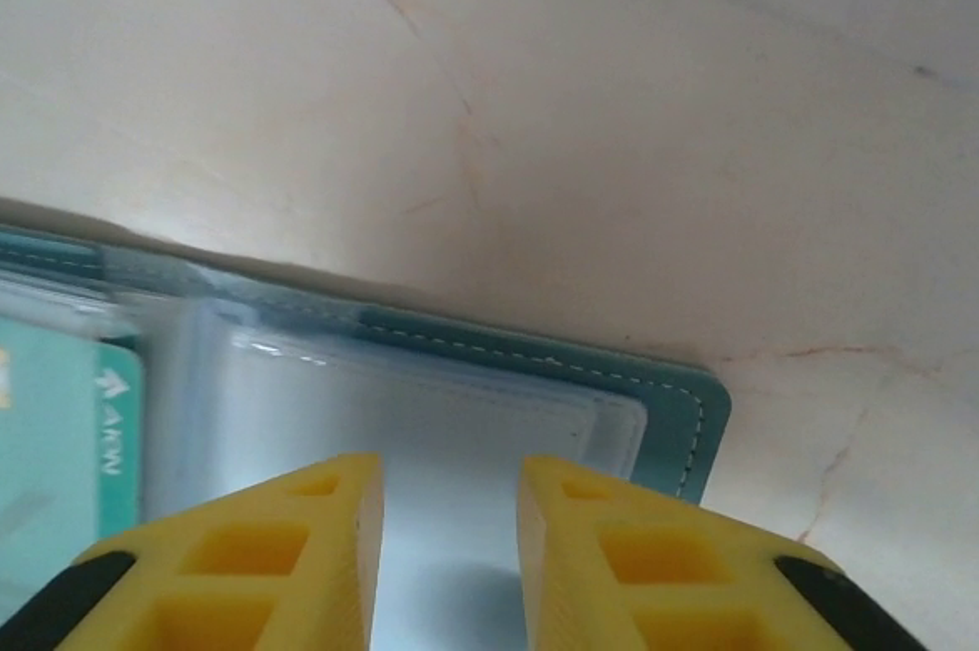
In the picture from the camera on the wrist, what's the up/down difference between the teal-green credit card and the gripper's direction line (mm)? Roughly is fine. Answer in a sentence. In the eye-in-hand camera, the up/down gap between the gripper's aim and the teal-green credit card is 2 millimetres up.
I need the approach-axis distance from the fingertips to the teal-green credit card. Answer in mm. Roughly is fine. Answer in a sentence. The fingertips would draw level with the teal-green credit card after a forward move of 13 millimetres.
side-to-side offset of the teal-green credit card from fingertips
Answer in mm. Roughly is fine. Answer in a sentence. The sideways correction needed to align the end effector with the teal-green credit card is 69 millimetres to the left.
